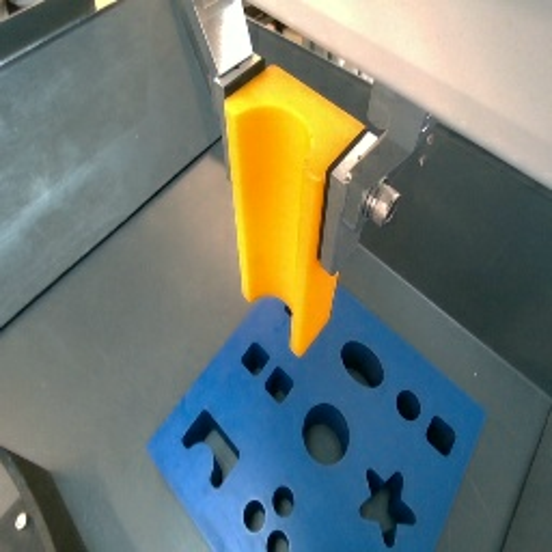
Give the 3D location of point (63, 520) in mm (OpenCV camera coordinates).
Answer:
(-199, 178, 322)

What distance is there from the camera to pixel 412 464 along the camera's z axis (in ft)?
0.978

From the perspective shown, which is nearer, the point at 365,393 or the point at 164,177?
the point at 365,393

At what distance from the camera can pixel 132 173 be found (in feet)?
1.702

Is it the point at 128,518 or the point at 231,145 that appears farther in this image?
the point at 128,518

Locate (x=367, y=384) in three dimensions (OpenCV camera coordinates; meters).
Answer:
(0.110, 0.092, 0.378)

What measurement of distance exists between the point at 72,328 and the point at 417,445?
0.417 metres

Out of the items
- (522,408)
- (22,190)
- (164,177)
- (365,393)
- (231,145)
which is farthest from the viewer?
(164,177)

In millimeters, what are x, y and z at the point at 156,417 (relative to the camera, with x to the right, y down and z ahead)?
(-128, 120, 378)

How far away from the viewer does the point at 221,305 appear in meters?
0.440

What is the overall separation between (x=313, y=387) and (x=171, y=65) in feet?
1.496

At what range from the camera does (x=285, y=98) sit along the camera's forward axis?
13.2 centimetres

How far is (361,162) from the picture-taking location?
110 mm

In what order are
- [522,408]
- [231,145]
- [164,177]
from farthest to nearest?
[164,177], [522,408], [231,145]

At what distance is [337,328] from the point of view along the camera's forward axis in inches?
14.21

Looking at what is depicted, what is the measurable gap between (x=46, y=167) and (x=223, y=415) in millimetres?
367

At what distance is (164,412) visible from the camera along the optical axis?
38.0cm

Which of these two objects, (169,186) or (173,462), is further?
(169,186)

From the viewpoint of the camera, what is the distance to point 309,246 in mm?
132

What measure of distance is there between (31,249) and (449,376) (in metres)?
0.548

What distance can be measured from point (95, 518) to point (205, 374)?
6.04 inches

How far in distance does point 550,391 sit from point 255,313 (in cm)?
33.1

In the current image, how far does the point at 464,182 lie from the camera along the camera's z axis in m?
0.333
